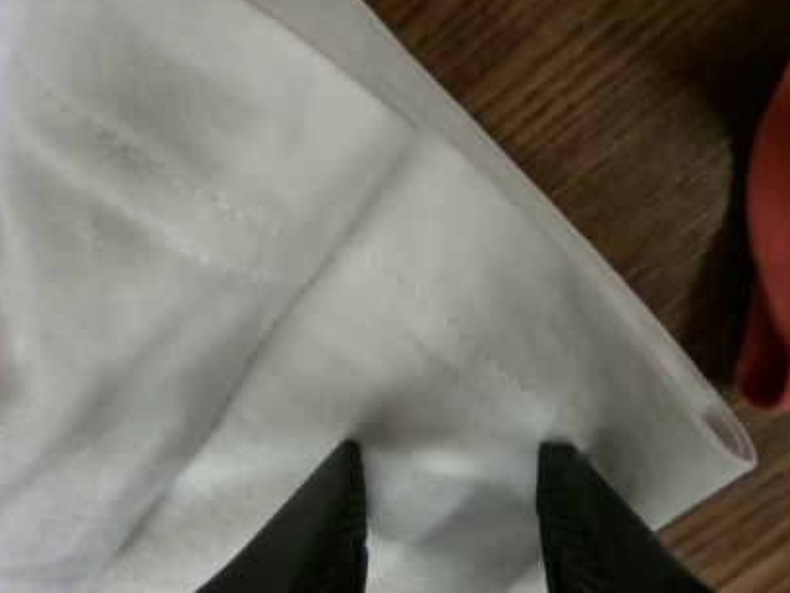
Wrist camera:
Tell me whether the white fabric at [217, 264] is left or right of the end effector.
Hmm, left.
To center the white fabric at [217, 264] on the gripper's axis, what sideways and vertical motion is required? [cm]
Shift 3.6 centimetres left and 3.1 centimetres up.
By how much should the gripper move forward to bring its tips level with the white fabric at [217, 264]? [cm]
Approx. 0.8 centimetres.
